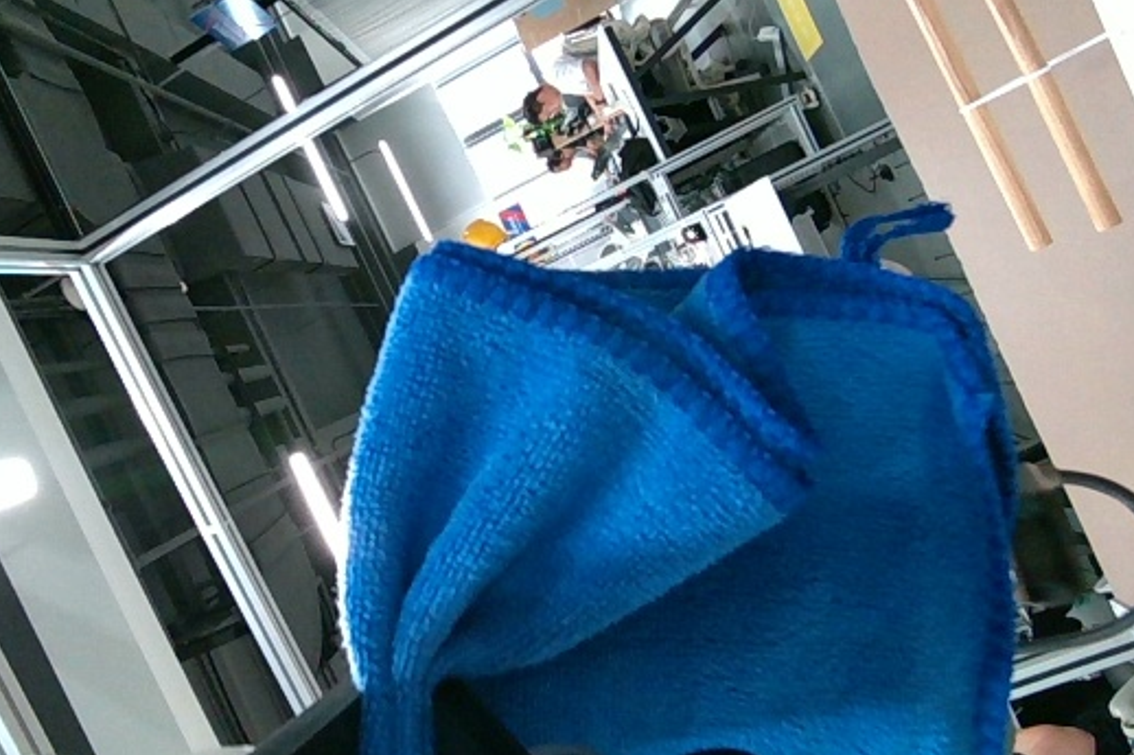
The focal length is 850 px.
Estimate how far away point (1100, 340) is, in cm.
86.0
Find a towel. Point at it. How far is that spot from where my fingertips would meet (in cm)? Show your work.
Where the fingertips would meet: at (404, 705), depth ≈ 16.4 cm
Towel: at (697, 548), depth ≈ 12.5 cm
Forward = object depth − fingertip depth = 12.5 − 16.4 = -3.9 cm
Right of the fingertips ≈ 4.6 cm
Down from the fingertips ≈ -3.7 cm
Distance = √(forward² + right² + down²) = √((-3.9)² + 4.6² + (-3.7)²) = 7.1 cm
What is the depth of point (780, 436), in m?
0.122
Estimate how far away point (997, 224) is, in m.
0.966
